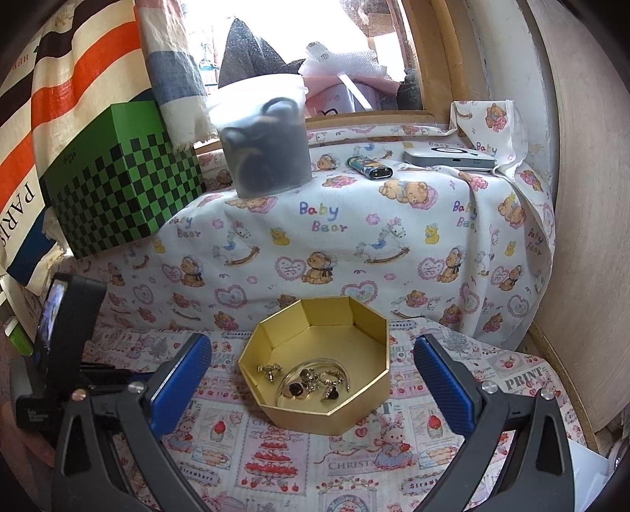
spatial distance pixel (176, 294) to pixel (215, 342) (meters) ... 0.072
pixel (183, 147) depth value (meters) ... 0.200
camera range to pixel (236, 266) (meters) ... 0.224
3D distance between pixel (236, 266) and pixel (183, 147) (meters) ... 0.138
pixel (219, 180) z distance from camera (meters) ... 0.284
pixel (176, 294) camera range (meters) ... 0.247
estimated 3D distance, pixel (440, 132) to pixel (449, 310) (meters) ... 0.221
